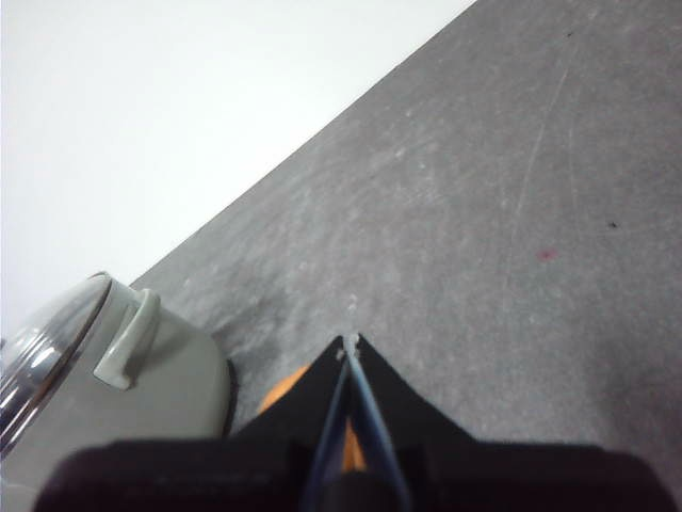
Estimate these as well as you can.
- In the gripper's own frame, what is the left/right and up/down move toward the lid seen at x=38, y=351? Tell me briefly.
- Go 28.2 cm to the left and 16.9 cm down.
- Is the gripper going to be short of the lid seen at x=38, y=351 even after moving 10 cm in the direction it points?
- Yes.
